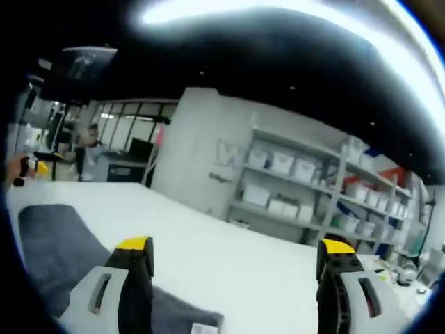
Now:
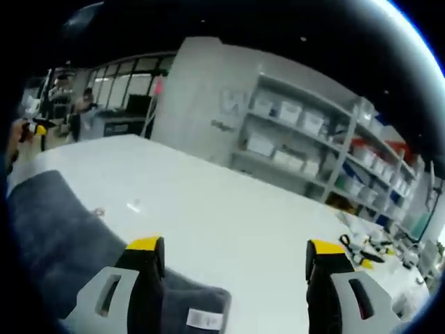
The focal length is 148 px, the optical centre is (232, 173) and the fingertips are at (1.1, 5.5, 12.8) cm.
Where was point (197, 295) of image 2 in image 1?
[196, 315]
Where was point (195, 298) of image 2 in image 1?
[195, 317]
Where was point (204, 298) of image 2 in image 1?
[202, 317]
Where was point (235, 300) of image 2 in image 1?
[229, 321]
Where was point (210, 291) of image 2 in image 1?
[208, 314]
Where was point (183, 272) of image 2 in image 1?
[186, 299]
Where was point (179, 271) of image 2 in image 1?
[182, 298]
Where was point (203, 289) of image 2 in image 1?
[201, 312]
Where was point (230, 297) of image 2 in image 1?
[223, 318]
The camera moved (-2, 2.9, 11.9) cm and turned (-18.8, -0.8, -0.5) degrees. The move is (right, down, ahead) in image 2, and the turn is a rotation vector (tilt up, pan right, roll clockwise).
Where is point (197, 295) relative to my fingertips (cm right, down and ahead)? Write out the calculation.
In image 1: (196, 315)
Lens distortion: too large to triangulate
Estimated depth: about 17.8 cm
Right of the camera: about -5.8 cm
Down from the camera: about 20.3 cm
Offset = (right, down, depth) - fingertips = (-5.8, 20.3, 17.8) - (1.1, 5.5, 12.8) = (-6.9, 14.8, 5.0) cm
Would the fingertips close on that exact spot? no
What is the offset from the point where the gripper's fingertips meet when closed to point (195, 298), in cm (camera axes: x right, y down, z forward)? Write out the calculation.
In image 1: (195, 317)
Lens distortion: too large to triangulate
Estimated depth: about 17.2 cm
Right of the camera: about -6.0 cm
Down from the camera: about 20.5 cm
Offset = (right, down, depth) - fingertips = (-6.0, 20.5, 17.2) - (1.1, 5.5, 12.8) = (-7.1, 15.0, 4.4) cm
Would the fingertips close on that exact spot? no
